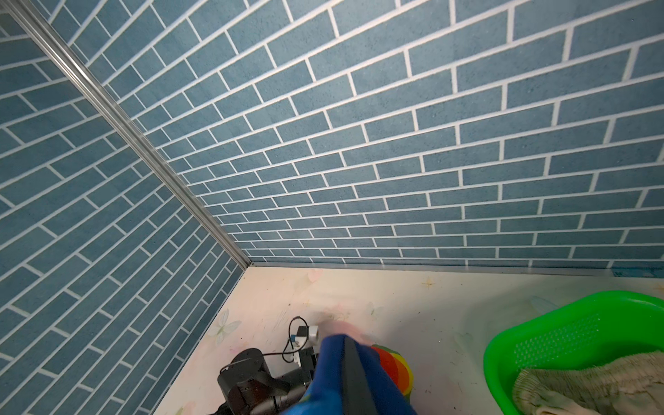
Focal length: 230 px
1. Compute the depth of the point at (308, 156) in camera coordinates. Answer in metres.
0.521m.
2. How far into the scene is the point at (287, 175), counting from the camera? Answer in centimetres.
57.6cm.
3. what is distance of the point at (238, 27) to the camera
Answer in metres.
0.391m.
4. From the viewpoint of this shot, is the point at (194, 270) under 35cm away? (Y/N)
N.
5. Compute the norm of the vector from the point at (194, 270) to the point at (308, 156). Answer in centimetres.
55.7cm.
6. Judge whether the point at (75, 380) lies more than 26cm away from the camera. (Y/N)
Y.
